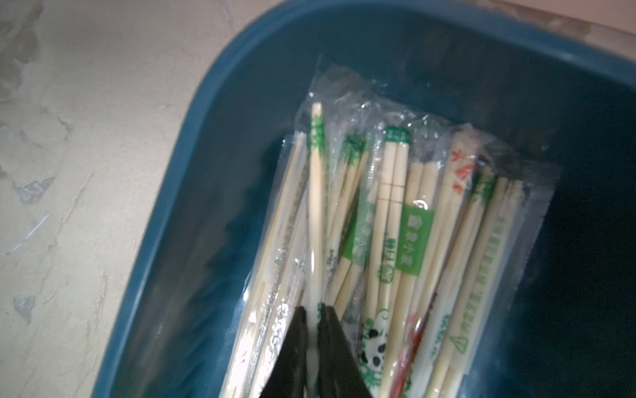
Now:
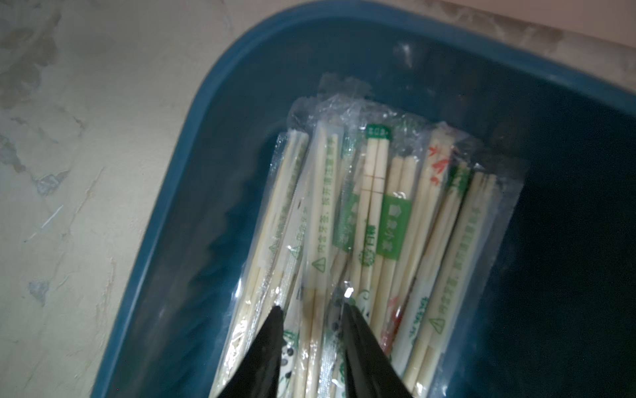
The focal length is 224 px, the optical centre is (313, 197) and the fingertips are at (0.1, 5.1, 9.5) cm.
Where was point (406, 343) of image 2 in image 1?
[427, 365]
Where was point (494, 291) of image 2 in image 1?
[519, 305]
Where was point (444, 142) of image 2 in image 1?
[468, 146]
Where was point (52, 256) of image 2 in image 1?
[38, 270]
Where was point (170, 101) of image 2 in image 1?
[164, 101]
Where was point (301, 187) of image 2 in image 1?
[309, 195]
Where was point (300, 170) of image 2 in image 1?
[308, 176]
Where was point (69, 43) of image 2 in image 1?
[52, 37]
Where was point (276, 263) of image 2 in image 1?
[282, 277]
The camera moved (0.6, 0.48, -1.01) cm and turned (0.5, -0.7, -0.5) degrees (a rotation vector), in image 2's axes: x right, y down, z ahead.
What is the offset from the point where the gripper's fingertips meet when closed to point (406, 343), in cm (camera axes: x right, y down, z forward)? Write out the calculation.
Match in image 1: (427, 365)
Lens distortion: small
With the camera's turn undone = (427, 365) rotated by (-0.5, 0.7, 0.5) degrees = (430, 370)
Disparity in y = 370 - 343 = 27 px
Pixels from centre = 370 - 197 = 173 px
Depth = (focal length · move down - pixels from centre · move ahead) / disparity = (224 · 0.48 - 173 · (-1.01)) / 27 = (107.52 - (-174.73)) / 27 = 282.25 / 27 = 10.5 cm
Right of the camera ≈ 4.4 cm
Down from the camera ≈ 6.4 cm
From the fingertips = (right, down, depth) - fingertips = (4.4, 6.4, 10.5) - (0.1, 5.1, 9.5) = (4.3, 1.3, 1.0) cm
Between the fingers? maybe
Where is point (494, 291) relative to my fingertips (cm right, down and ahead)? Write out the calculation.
Match in image 1: (519, 305)
Lens distortion: small
With the camera's turn undone = (519, 305) rotated by (-0.5, 0.7, 0.5) degrees = (524, 311)
Disparity in x = 524 - 494 = 30 px
Pixels from centre = 524 - 313 = 211 px
Depth = (focal length · move right - pixels from centre · move ahead) / disparity = (224 · 0.6 - 211 · (-1.01)) / 30 = (134.4 - (-213.11)) / 30 = 347.51 / 30 = 11.6 cm
Right of the camera ≈ 9.4 cm
Down from the camera ≈ 4.6 cm
From the fingertips = (right, down, depth) - fingertips = (9.4, 4.6, 11.6) - (0.1, 5.1, 9.5) = (9.3, -0.5, 2.1) cm
Between the fingers? no
